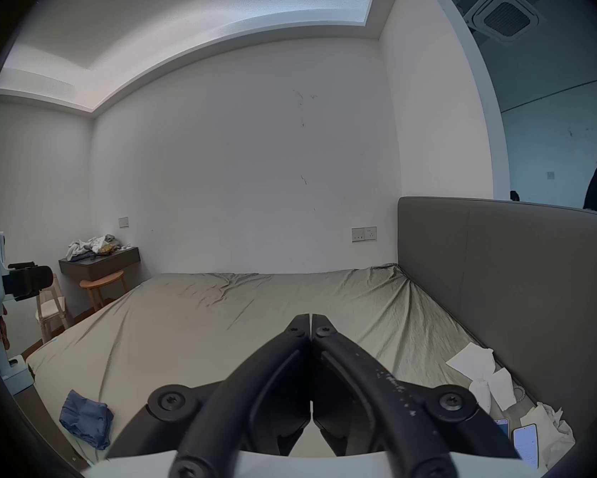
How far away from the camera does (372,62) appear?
106.2 centimetres

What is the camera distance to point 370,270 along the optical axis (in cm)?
133.6

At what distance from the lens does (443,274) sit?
2.386 ft

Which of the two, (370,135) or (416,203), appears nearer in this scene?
(416,203)

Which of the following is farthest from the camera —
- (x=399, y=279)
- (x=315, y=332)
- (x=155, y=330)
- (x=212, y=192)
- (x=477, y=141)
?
(x=212, y=192)

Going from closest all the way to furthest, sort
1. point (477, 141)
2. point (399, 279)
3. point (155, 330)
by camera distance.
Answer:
point (477, 141) → point (155, 330) → point (399, 279)

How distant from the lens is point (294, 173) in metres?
1.308

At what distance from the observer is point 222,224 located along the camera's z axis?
1427 mm

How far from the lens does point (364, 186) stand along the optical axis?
1.276 metres

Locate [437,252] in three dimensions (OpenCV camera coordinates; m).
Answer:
(0.626, 0.067, 0.773)

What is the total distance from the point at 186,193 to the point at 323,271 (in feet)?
3.957

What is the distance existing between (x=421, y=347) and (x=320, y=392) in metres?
0.706

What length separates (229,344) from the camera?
0.710m

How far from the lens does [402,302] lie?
87.4 cm

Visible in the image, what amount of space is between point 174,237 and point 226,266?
52.8cm

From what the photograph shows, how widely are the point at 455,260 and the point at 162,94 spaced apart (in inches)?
95.02

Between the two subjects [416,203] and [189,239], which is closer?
[416,203]

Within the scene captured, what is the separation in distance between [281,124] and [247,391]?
1462 mm

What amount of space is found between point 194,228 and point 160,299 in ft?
1.990

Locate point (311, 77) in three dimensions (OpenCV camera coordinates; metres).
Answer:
(0.072, -1.158, 1.150)

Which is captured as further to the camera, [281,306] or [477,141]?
[281,306]

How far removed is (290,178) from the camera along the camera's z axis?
1317mm

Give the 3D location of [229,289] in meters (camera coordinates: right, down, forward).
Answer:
(-0.445, 0.324, 1.241)
